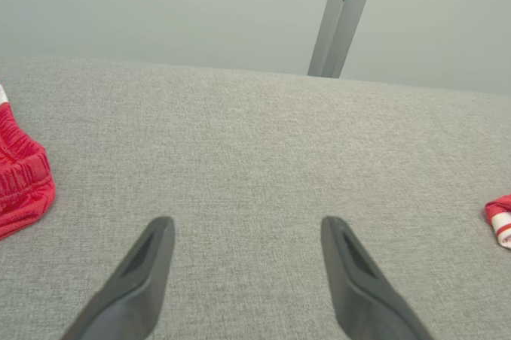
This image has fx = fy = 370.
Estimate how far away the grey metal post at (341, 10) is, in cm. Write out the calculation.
Real span ≈ 7.0 cm
Opposite edges: (325, 5), (360, 16)
Span in the image = √((360 − 325)² + (16 − 5)²) = 37 px
Depth = focal length × real span / span in the image = 370 × 7.0 / 37 = 70.0 cm
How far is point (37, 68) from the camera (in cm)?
34.5
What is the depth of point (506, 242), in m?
0.241
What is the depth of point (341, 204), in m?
0.246
